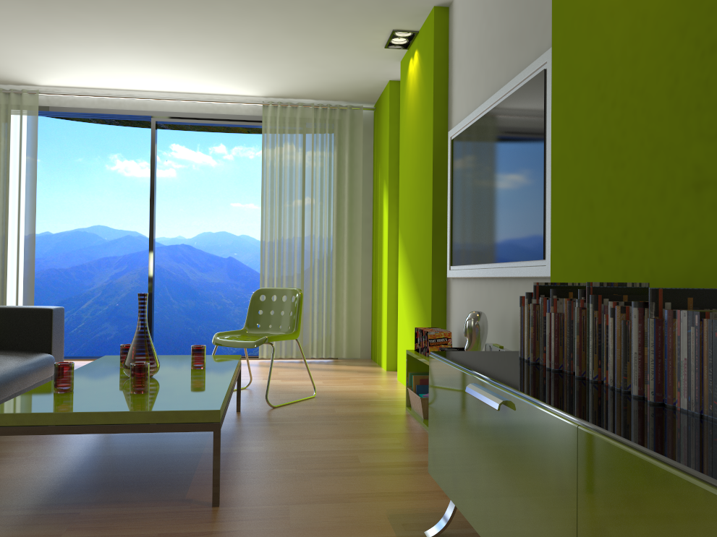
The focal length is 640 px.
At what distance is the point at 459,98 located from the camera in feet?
13.1

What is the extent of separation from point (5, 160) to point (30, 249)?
2.92 feet

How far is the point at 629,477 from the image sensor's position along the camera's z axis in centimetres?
96

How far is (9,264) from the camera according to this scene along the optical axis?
606 cm

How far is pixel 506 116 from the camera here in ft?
10.2

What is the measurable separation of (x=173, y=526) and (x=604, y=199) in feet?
5.76

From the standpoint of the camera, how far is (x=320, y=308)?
21.2 feet

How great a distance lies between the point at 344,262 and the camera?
6.51 metres

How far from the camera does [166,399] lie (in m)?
2.50

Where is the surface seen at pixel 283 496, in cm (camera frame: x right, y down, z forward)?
(-28, 86, 242)

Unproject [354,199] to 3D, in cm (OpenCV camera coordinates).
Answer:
(-4, -71, 653)

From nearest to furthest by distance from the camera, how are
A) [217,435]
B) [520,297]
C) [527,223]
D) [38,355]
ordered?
1. [520,297]
2. [217,435]
3. [527,223]
4. [38,355]

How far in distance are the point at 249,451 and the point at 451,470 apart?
4.70 feet

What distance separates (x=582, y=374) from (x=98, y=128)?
39.5 ft

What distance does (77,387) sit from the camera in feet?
8.96

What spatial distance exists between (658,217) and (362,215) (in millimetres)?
4997

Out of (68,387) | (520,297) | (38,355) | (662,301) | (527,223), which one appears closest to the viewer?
(662,301)

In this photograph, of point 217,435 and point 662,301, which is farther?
point 217,435

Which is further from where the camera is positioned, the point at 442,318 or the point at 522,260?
the point at 442,318

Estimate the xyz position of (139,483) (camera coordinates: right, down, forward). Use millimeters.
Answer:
(-872, 855, 2555)

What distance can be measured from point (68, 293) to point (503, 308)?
1042cm

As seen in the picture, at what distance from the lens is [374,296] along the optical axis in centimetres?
649
